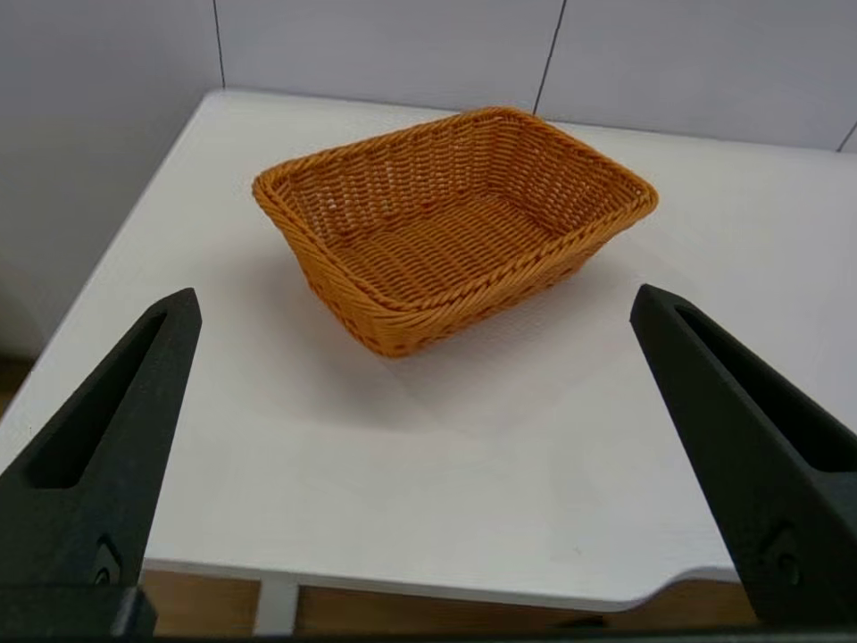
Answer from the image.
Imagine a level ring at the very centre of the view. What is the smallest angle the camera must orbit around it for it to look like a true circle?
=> approx. 46 deg
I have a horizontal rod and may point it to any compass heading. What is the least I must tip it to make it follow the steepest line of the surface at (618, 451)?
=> approx. 0 deg
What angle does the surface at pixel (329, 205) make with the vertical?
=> approx. 14 deg
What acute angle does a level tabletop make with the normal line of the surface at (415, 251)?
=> approx. 88 deg
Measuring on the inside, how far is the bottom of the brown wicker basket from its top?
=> approx. 84 millimeters
